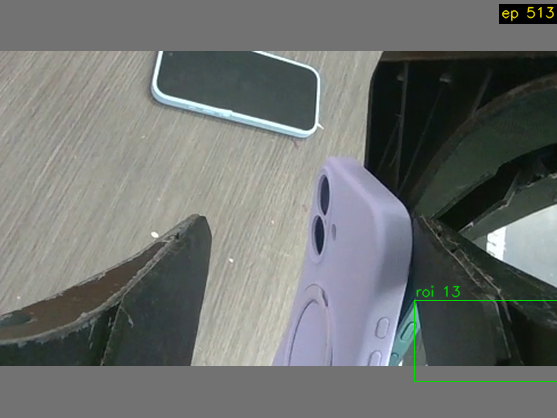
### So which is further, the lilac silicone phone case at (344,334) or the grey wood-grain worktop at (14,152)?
grey wood-grain worktop

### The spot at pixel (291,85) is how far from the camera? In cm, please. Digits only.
46.1

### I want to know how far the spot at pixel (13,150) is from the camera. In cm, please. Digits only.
37.3

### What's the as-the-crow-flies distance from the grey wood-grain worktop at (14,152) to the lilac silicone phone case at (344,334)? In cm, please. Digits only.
31.2

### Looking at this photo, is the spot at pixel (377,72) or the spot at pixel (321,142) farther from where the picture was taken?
spot at pixel (321,142)

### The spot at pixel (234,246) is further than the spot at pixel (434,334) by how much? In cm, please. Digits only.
29.0

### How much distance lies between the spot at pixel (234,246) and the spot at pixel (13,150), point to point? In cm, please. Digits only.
17.7

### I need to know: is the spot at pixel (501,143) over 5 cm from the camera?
yes

